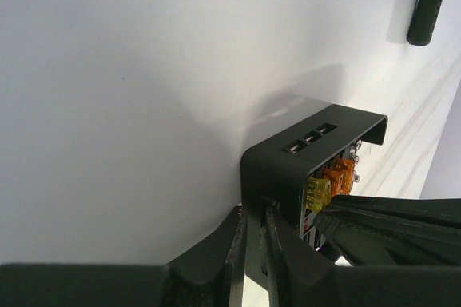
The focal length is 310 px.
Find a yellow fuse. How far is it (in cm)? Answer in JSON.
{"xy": [318, 188], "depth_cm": 14.1}
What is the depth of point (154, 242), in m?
0.119
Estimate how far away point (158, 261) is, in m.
0.125
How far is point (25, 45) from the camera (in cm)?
7.0
